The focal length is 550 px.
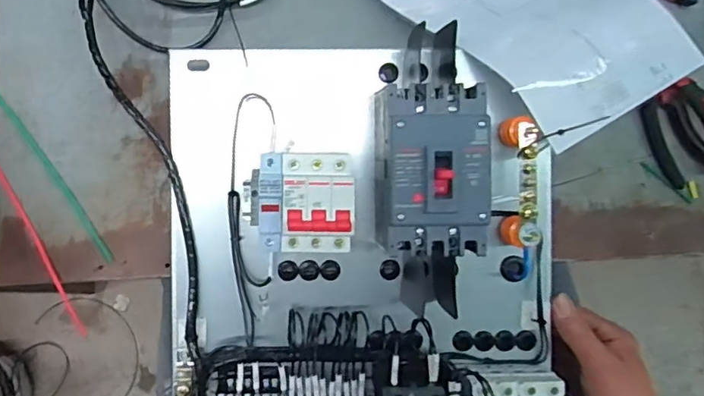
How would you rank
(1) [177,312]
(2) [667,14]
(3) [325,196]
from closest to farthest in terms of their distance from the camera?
(3) [325,196]
(1) [177,312]
(2) [667,14]

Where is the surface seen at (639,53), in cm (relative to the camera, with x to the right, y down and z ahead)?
(25.1, -13.1, 52.8)

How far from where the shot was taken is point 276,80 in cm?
45.2

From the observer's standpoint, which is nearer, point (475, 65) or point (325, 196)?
point (325, 196)

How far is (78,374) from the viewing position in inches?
39.91

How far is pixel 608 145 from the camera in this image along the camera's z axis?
0.539 metres

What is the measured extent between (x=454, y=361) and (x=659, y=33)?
0.355 meters

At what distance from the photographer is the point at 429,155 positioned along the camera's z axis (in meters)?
0.416

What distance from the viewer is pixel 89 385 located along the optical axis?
40.04 inches

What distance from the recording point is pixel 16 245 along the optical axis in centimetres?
45.9

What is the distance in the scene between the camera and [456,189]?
0.425 m

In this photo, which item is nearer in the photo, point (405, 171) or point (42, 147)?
point (405, 171)

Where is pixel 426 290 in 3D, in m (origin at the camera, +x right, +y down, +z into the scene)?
(0.061, 0.078, 0.496)

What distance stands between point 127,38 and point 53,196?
6.54 inches

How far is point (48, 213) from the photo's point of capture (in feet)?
1.535

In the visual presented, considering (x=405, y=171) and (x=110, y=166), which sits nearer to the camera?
(x=405, y=171)

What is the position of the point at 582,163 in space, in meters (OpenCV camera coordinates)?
(0.202, -0.033, 0.532)

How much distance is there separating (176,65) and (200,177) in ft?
0.320

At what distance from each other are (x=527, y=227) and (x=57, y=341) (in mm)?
916

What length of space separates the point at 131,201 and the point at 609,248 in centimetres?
43.2

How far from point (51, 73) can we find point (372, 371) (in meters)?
0.405

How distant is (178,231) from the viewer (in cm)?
45.7

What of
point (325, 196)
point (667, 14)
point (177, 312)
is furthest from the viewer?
point (667, 14)
